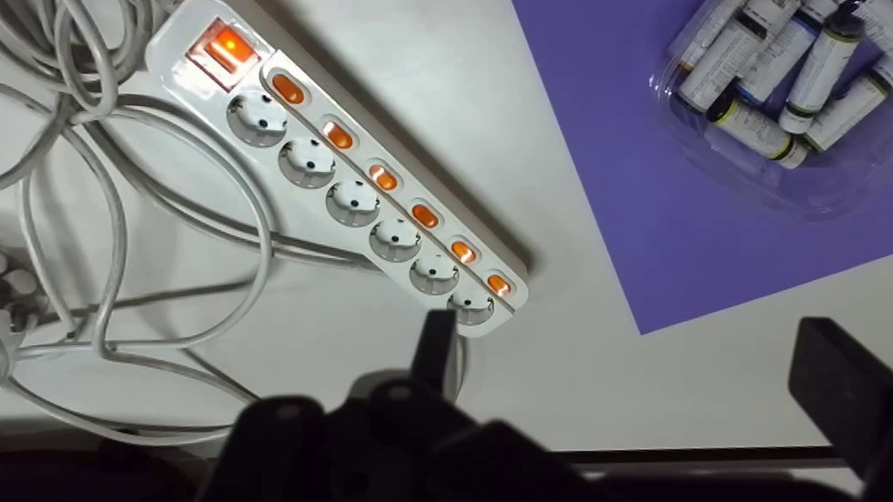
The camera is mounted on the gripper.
Input: Tell me how wide the white power strip seen at column 361, row 158 is. No need to be exact.
Output: 82 mm.
Input: What's the distance from my viewpoint to the purple sheet seen at column 628, row 244? No need to be exact.
Output: 528 mm.
Input: how long the white power strip seen at column 361, row 158 in real life
No need to be exact.
Output: 317 mm.
Input: Quick check: how far is the glowing main switch seen at column 227, row 50 from the white power strip seen at column 361, row 158? No need to be exact.
Output: 105 mm.
Input: What distance separates the white power strip seen at column 361, row 158 from the camera? No need to be exact.
Output: 439 mm.
